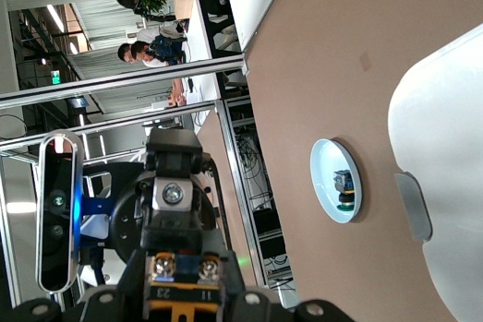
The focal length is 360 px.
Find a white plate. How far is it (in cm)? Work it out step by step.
Location: (331, 157)
Edges: (324, 138), (348, 221)
Span in pixels = √((348 - 324)² + (221 - 138)²) = 86 px
Real span ≈ 18.5 cm
Depth = focal length × real span / span in pixels = 360 × 18.5 / 86 = 77.4 cm
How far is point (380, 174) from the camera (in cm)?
62.8
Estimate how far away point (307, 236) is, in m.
1.039
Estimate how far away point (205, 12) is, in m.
2.164
